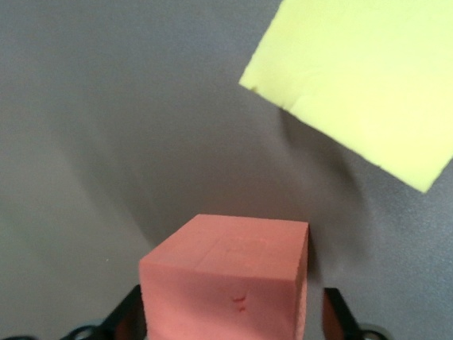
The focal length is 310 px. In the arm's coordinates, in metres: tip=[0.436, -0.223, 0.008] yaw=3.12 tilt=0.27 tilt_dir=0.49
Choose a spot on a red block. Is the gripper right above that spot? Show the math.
Red block: at (225, 286)
Spot straight below the gripper: (237, 304)
Offset right in the image ~ 0.010 m, ignoring height (the point only appears left of the landing spot because of the viewpoint)
Offset up in the image ~ 0.037 m
Image right, in the arm's axes = (cos(yaw), sin(yaw)) = (cos(3.12), sin(3.12)) = (-1.000, 0.022)
Image up, in the arm's axes = (-sin(yaw), cos(yaw)) = (-0.022, -1.000)
Move = offset right * image right + offset up * image up = 0.010 * (-1.000, 0.022) + 0.037 * (-0.022, -1.000) = (-0.011, -0.037) m
New position = tip + move = (0.436, -0.223) + (-0.011, -0.037) = (0.425, -0.260) m
Length of the move = sqrt((-0.011)**2 + (-0.037)**2) = 0.039 m
Lined up (within 0.02 m)? 0.039 >= 0.02, so no
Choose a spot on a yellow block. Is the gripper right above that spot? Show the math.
Yellow block: at (396, 75)
Spot straight below the gripper: (237, 304)
Offset right in the image ~ 0.062 m
Offset up in the image ~ 0.107 m
Image right, in the arm's axes = (cos(yaw), sin(yaw)) = (cos(3.12), sin(3.12)) = (-1.000, 0.022)
Image up, in the arm's axes = (-sin(yaw), cos(yaw)) = (-0.022, -1.000)
Move = offset right * image right + offset up * image up = 0.062 * (-1.000, 0.022) + 0.107 * (-0.022, -1.000) = (-0.064, -0.106) m
New position = tip + move = (0.436, -0.223) + (-0.064, -0.106) = (0.372, -0.329) m
Length of the move = sqrt((-0.064)**2 + (-0.106)**2) = 0.124 m
Lined up (within 0.02 m)? 0.124 >= 0.02, so no
